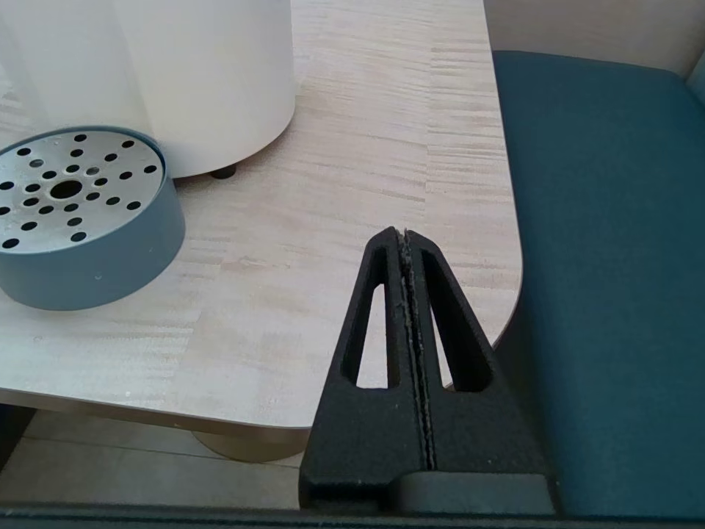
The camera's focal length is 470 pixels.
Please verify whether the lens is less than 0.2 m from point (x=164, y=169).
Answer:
No.
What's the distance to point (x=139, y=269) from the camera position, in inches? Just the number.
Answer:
11.2
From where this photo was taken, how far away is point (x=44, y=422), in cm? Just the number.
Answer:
109.0
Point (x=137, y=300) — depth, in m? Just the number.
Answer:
0.287
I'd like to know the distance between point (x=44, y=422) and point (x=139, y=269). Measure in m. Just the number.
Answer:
1.064
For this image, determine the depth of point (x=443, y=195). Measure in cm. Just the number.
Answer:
35.7
